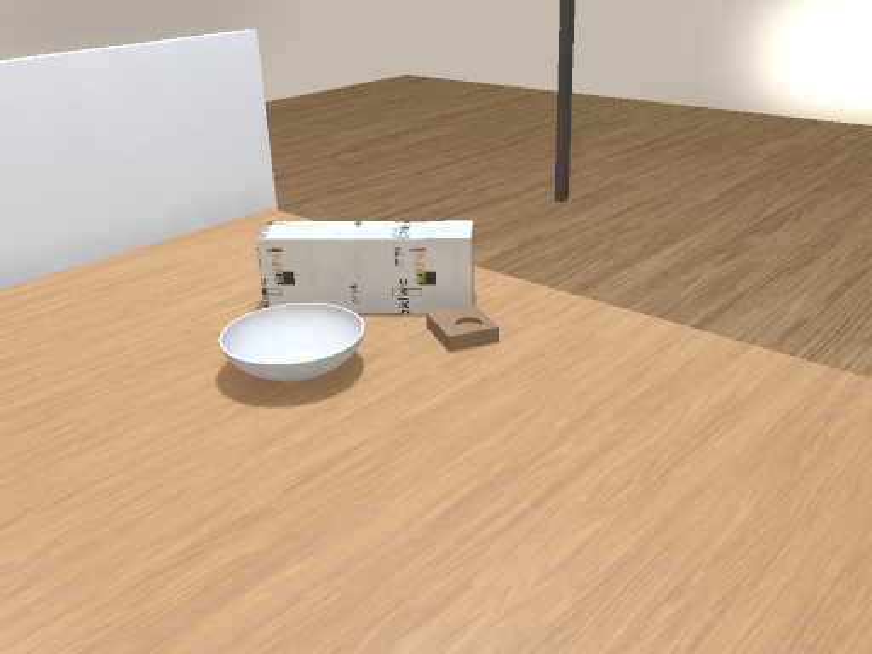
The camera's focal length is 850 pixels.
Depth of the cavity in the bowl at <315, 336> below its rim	4.0 cm
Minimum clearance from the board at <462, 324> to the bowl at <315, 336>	8.9 cm
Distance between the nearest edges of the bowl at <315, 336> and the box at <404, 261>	6.4 cm
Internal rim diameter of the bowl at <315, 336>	14.6 cm
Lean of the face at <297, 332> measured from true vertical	52°
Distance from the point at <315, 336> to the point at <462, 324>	16.4 cm
